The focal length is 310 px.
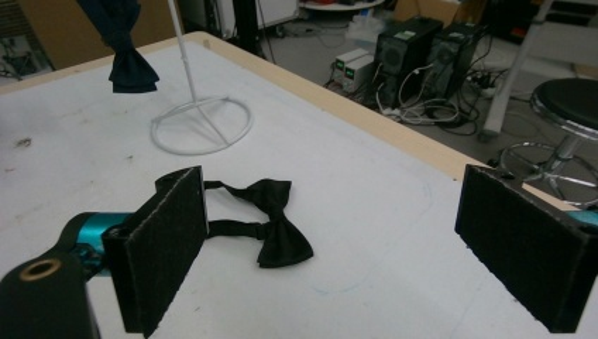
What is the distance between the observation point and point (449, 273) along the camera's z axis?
0.851 feet

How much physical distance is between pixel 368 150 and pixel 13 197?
0.404 m

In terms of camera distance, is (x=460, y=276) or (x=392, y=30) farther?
(x=392, y=30)

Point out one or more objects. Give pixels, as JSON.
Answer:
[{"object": "bow tie", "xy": [272, 225]}]

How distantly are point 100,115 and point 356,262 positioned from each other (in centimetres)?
42.0

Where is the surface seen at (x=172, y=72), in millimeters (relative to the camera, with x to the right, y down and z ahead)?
(-226, -172, 548)

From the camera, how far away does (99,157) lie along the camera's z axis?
0.378m

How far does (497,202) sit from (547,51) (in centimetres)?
177.1

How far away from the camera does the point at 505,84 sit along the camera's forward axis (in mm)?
1515

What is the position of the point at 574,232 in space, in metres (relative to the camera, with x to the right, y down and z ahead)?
(0.055, 0.013, 0.061)

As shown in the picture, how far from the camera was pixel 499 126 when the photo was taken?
138.4 cm

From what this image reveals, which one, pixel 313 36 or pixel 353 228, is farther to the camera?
pixel 313 36

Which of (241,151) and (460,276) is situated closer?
(460,276)

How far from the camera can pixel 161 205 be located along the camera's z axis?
0.232ft

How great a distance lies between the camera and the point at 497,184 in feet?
0.271

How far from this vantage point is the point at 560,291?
0.064 meters

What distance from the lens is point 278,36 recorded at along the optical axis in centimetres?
245.8

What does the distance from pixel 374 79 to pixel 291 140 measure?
1329mm
